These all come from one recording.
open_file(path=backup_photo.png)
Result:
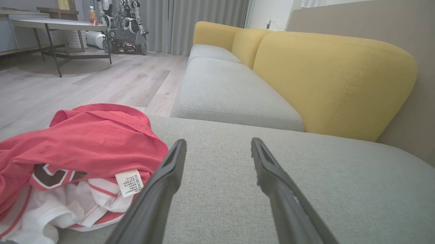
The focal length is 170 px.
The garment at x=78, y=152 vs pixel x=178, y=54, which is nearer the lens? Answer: The garment at x=78, y=152 is nearer.
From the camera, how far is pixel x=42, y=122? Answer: Roughly 90.0 cm.
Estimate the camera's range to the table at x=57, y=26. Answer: Depth: 131.6 cm.
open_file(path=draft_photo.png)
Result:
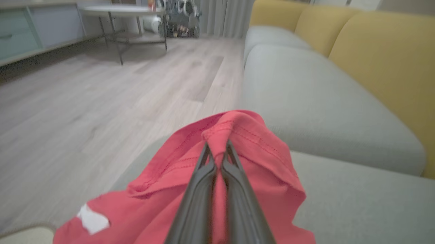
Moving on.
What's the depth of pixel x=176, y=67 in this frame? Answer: About 166.2 cm from the camera.
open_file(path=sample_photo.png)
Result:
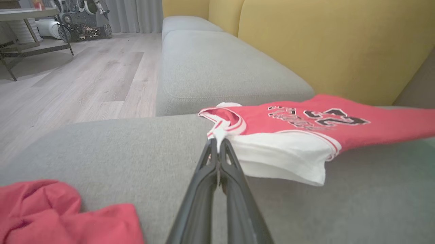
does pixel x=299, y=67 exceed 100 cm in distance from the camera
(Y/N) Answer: N
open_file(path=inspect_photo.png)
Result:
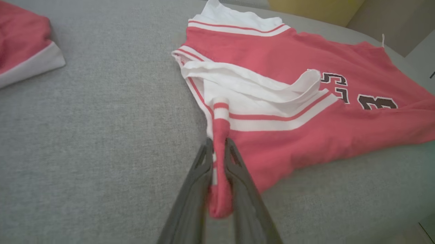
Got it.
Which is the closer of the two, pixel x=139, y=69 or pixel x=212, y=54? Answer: That's pixel x=139, y=69.
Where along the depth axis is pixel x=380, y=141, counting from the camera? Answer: Roughly 17.0 cm.
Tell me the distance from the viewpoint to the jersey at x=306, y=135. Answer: 14.5 cm from the camera.
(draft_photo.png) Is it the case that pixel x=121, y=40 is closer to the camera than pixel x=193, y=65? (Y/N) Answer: N
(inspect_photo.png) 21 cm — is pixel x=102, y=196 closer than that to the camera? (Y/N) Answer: Y
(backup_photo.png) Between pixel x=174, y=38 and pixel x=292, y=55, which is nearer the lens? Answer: The nearer one is pixel x=292, y=55.
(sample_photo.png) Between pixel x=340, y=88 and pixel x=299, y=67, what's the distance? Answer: Around 22.1 cm.
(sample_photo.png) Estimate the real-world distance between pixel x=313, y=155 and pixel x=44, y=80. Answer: Estimated: 183.6 cm.
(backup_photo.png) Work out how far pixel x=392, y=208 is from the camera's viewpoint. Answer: Its depth is about 28.2 cm.
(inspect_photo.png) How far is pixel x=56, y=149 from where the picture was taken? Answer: Depth: 11.0 cm.
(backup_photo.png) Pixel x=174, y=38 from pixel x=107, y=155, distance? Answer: I get 364.4 cm.
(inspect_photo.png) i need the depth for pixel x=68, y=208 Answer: It's roughly 9.7 cm from the lens.
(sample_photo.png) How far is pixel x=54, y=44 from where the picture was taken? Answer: 206.1 cm from the camera.
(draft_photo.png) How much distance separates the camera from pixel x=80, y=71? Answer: Approximately 139.6 cm.
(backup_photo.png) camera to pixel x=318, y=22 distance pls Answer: Approximately 118.7 cm.
